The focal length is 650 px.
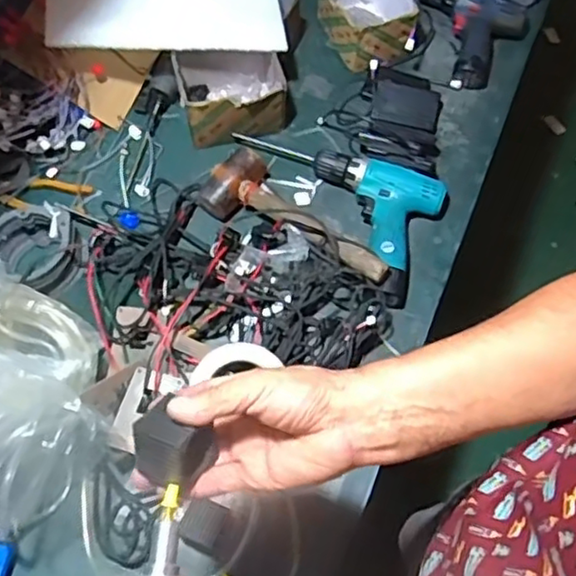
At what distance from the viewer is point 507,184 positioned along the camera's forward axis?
178.1 centimetres

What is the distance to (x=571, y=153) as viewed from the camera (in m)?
1.834

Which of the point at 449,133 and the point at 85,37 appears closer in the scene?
the point at 85,37

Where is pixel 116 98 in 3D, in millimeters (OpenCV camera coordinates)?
(-247, -279, 945)

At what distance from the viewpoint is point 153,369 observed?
76.5cm

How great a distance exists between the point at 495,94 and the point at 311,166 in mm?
329

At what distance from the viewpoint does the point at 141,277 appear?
2.673 ft

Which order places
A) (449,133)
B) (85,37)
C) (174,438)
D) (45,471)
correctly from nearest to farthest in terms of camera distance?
1. (174,438)
2. (45,471)
3. (85,37)
4. (449,133)

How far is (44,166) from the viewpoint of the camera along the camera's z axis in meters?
0.924

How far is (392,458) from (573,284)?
0.175 m

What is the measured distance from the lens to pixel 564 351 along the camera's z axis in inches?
16.82

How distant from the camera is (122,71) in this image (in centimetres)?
95.0

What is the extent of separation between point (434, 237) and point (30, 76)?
0.588m

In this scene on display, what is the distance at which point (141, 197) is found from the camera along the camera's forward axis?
0.894 m

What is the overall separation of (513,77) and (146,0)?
581mm

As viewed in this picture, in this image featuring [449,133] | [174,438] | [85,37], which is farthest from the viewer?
[449,133]

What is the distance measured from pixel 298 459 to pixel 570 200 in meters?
1.584

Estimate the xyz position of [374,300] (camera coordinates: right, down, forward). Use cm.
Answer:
(11.6, 1.4, 84.9)

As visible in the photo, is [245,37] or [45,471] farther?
[245,37]

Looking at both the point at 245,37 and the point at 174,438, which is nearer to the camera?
the point at 174,438

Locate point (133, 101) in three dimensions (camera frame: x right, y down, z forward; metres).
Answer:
(-0.225, -0.280, 0.958)

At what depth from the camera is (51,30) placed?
33.07 inches

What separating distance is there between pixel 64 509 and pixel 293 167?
519 millimetres
